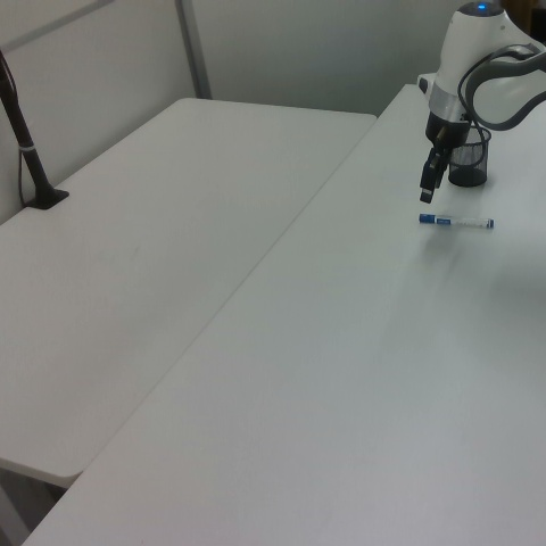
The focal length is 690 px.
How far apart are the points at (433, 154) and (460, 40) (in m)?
0.207
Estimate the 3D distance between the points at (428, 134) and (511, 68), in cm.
24.3
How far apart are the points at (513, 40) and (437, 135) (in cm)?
20.3
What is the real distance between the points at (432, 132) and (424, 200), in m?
0.138
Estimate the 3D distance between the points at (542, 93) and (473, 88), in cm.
9.9
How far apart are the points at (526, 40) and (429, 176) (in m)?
0.273
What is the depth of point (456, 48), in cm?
107.0
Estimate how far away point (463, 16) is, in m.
1.046
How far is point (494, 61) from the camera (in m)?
1.013
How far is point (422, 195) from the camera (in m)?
1.263
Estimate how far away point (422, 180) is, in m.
1.217
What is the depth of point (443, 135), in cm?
117.5
